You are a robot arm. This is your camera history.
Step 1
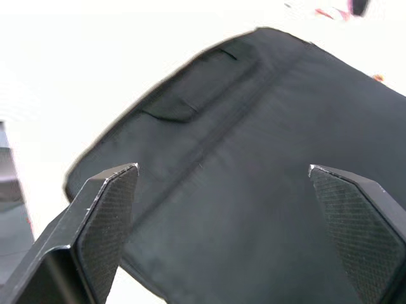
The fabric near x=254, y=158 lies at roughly 258 millimetres from the camera.
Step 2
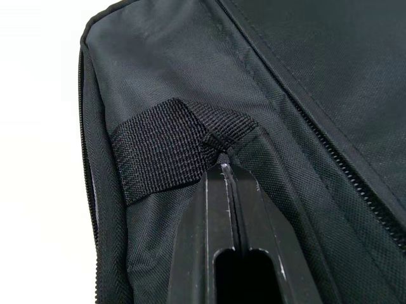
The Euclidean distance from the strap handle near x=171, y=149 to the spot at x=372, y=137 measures 81 millimetres.
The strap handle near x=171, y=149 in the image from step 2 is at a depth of 108 millimetres.
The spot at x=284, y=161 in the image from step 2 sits 96 millimetres from the camera.
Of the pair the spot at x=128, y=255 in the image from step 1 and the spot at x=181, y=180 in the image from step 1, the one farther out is the spot at x=181, y=180 in the image from step 1.
